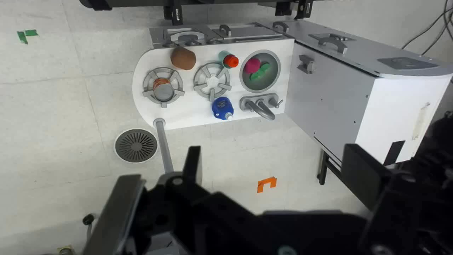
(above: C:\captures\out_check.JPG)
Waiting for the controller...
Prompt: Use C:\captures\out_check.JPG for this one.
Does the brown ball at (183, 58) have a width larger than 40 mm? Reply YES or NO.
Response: YES.

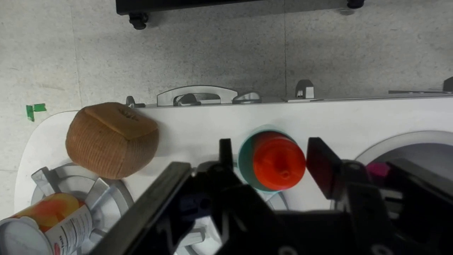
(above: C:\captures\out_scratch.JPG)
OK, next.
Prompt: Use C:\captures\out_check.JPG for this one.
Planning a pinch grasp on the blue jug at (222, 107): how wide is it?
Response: About 76 mm.

